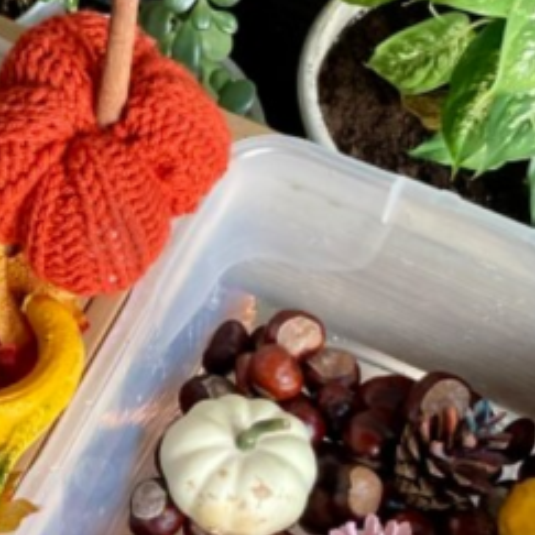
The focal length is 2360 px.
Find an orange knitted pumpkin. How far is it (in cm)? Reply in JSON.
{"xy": [84, 161], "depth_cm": 106.9}
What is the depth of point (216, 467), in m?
1.235
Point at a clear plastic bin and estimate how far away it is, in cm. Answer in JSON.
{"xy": [417, 324], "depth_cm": 127.4}
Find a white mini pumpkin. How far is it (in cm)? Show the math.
Pixel: (238, 467)
Edges: (161, 443), (311, 489)
Span in pixels = √((311 − 161)² + (489 − 443)²) = 157 px
Physical span ≈ 8.2 cm
Distance = focal length × physical span ÷ span in pixels = 2360 × 8.2 ÷ 157 = 123.3 cm
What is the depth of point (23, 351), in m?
1.140
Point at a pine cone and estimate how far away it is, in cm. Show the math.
Pixel: (452, 445)
Edges: (426, 509), (474, 399)
Span in pixels = √((474 − 426)² + (509 − 399)²) = 120 px
Physical span ≈ 6.4 cm
Distance = focal length × physical span ÷ span in pixels = 2360 × 6.4 ÷ 120 = 125.9 cm
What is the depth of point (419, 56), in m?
1.284
